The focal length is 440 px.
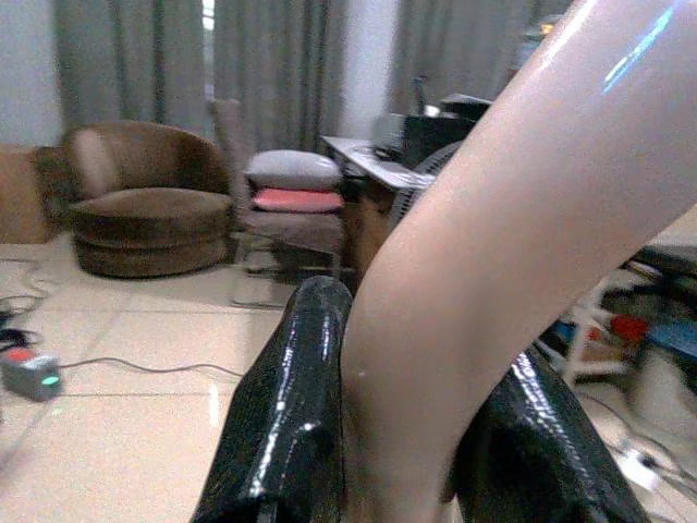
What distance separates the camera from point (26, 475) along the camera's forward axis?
0.949 m

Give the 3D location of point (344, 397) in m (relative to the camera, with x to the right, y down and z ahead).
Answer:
(0.000, 0.021, 0.066)

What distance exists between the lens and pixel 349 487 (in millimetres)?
67

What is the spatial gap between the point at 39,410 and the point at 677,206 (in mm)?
1395

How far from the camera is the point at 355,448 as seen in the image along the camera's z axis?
6.7 centimetres

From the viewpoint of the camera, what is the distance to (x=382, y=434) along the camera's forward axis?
6.4cm

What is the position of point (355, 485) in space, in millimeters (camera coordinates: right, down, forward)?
(1, 35, 67)

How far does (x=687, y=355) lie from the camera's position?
1094 mm

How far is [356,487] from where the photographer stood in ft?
0.220

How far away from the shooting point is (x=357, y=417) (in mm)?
65

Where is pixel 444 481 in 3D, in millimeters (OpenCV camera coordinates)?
(15, 36, 69)

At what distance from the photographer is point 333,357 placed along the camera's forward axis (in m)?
0.065

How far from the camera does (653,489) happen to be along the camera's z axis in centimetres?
102.4
